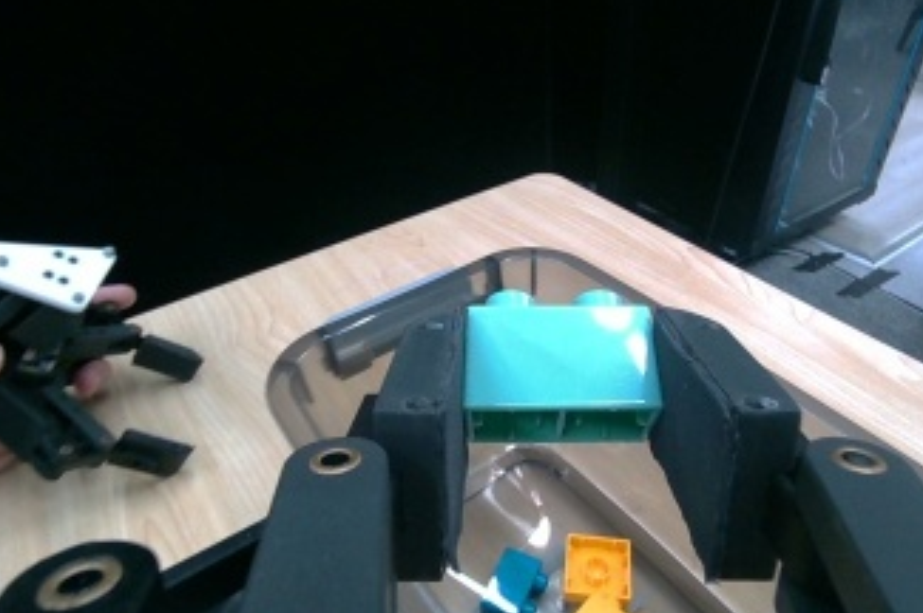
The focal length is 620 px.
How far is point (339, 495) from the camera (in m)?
0.063
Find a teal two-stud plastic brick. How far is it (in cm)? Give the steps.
Pixel: (558, 367)
Edges: (562, 307), (562, 441)
Span in the image = 441 - 307 = 134 px
True span ≈ 2.3 cm
Depth = focal length × true span / span in the image = 620 × 2.3 / 134 = 10.6 cm
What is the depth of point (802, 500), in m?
0.067
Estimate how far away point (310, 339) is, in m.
0.271
